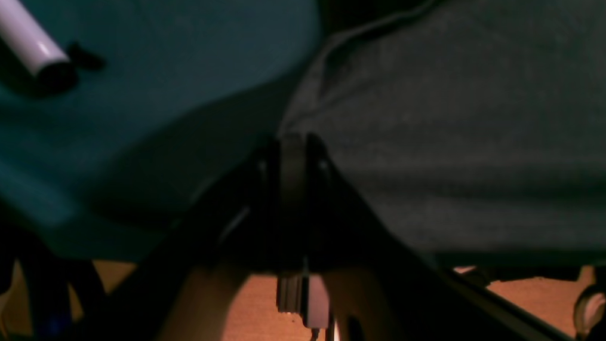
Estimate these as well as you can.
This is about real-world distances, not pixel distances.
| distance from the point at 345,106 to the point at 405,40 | 4.2cm |
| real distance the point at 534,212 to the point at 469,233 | 3.4cm |
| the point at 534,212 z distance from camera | 16.0cm |
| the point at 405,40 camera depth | 15.9cm |
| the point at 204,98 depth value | 16.3cm |
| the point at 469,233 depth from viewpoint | 15.6cm |
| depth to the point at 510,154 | 15.8cm |
